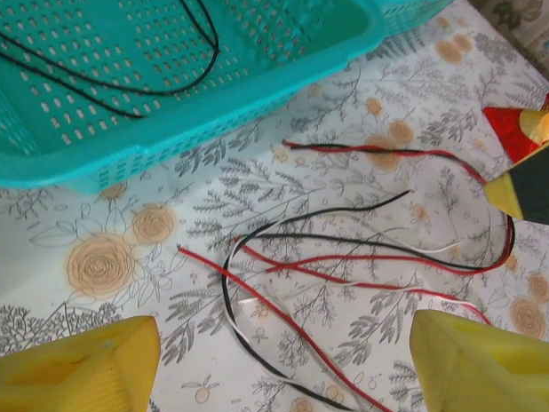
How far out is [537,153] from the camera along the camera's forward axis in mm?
214

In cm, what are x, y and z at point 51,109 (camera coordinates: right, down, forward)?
(-16.1, -7.0, 24.9)

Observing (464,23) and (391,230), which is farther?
(464,23)

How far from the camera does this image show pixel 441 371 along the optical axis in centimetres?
7.8

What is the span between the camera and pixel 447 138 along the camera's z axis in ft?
1.227

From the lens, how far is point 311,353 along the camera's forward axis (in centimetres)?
24.1

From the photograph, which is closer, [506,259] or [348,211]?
[348,211]

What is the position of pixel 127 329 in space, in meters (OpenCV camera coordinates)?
(-0.035, 0.029, 0.082)

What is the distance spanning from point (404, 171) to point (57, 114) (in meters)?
0.299

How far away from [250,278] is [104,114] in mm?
164

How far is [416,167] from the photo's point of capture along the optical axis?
0.343 m

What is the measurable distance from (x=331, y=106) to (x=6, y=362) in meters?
0.319

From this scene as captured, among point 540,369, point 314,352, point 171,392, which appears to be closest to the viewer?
point 540,369

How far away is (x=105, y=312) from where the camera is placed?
0.700 ft

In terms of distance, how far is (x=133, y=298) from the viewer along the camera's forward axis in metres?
0.221

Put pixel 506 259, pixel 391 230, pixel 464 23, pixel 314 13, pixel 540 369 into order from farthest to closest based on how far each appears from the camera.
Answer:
pixel 464 23 → pixel 506 259 → pixel 391 230 → pixel 314 13 → pixel 540 369

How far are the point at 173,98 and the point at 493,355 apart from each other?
10.87 inches

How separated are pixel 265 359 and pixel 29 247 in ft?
0.543

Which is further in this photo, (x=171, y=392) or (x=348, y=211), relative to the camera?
(x=348, y=211)

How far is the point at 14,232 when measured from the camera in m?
0.215

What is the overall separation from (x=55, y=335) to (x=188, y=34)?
263 millimetres

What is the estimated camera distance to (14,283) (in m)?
0.205

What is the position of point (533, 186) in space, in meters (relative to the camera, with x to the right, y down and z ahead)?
(0.169, -0.013, 0.221)
